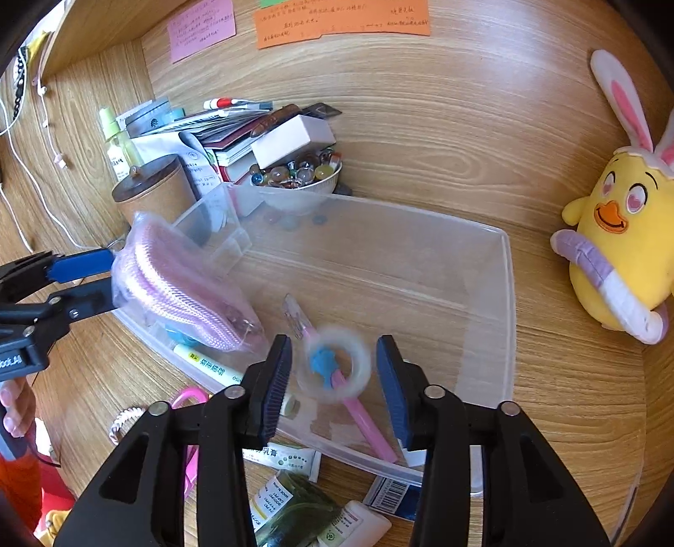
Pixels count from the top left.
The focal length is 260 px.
- Pixel [429, 434] or pixel [383, 275]: which one is farther away from the camera?
A) pixel [429, 434] B) pixel [383, 275]
- B
- Pixel [400, 197] or pixel [178, 442]: which one is farther away from the camera?
A) pixel [178, 442] B) pixel [400, 197]
- B
- Pixel [264, 125] or pixel [137, 314]: which one is farther away from the camera?
A) pixel [264, 125] B) pixel [137, 314]
- A
- What distance separates pixel [150, 98] from the camera?
A) 171.9cm B) 96.5cm C) 54.2cm D) 30.4cm
- D
